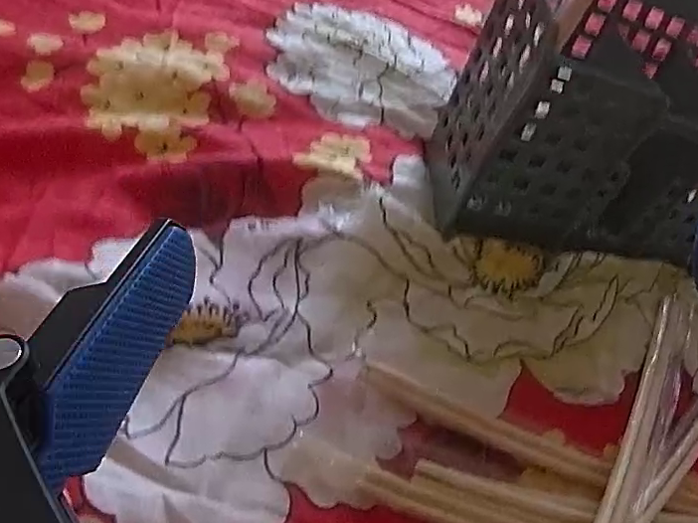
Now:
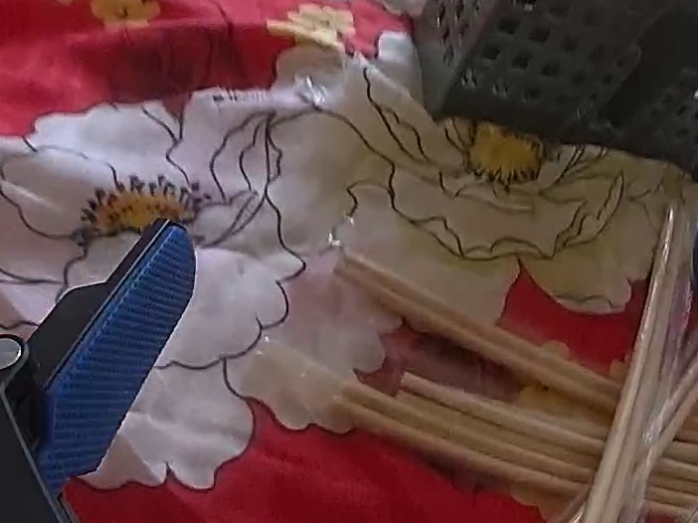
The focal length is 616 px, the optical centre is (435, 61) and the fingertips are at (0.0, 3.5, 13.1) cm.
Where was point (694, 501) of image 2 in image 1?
out of view
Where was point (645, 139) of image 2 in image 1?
[639, 244]
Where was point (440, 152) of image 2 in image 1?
[450, 268]
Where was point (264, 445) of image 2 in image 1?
[300, 520]
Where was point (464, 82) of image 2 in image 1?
[471, 203]
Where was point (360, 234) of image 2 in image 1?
[379, 344]
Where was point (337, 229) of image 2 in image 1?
[359, 339]
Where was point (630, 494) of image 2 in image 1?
out of view
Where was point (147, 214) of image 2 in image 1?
[196, 330]
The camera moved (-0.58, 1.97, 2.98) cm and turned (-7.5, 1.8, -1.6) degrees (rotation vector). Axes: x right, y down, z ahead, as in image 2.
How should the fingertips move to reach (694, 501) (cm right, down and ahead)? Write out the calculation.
Same point in image 1: out of view, so can't triangulate
Depth ≈ 15.3 cm
Right of the camera ≈ 8.7 cm
Down from the camera ≈ 14.8 cm
From the fingertips = (right, down, depth) - fingertips = (8.7, 14.8, 15.3) - (0.0, 3.5, 13.1) = (8.7, 11.3, 2.2) cm
Would closing now pinch that exact spot? no
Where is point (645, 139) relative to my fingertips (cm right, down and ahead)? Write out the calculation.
Same point in image 1: (639, 244)
Lens distortion: too large to triangulate
Depth ≈ 27.9 cm
Right of the camera ≈ 10.0 cm
Down from the camera ≈ 3.7 cm
From the fingertips = (right, down, depth) - fingertips = (10.0, 3.7, 27.9) - (0.0, 3.5, 13.1) = (10.0, 0.2, 14.8) cm
Would closing now pinch that exact spot? no
